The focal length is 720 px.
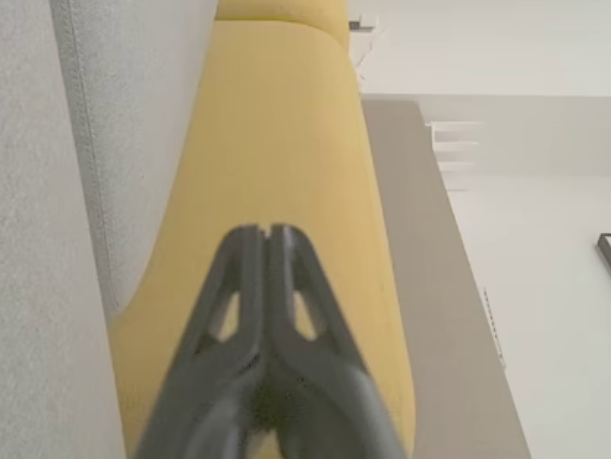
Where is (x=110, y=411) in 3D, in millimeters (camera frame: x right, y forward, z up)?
(-145, 532, -135)

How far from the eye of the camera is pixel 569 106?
2.109m

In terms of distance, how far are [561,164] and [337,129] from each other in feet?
3.917

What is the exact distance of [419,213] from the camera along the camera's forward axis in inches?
63.86

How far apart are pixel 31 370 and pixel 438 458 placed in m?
0.879

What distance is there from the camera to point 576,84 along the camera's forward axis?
2160 mm

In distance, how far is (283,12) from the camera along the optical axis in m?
1.719

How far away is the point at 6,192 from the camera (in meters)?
0.305

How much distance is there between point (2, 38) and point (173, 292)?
0.609m

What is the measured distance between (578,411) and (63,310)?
1371mm

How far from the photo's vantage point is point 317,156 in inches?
46.75

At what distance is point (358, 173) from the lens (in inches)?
47.23

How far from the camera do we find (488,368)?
125.5cm

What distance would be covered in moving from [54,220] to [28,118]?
0.063 metres

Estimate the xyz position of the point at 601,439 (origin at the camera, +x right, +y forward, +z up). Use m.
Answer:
(0.581, 1.470, -0.412)

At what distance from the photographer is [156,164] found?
78.6 centimetres

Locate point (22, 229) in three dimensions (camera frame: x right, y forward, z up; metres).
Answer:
(-0.132, 0.327, 0.000)
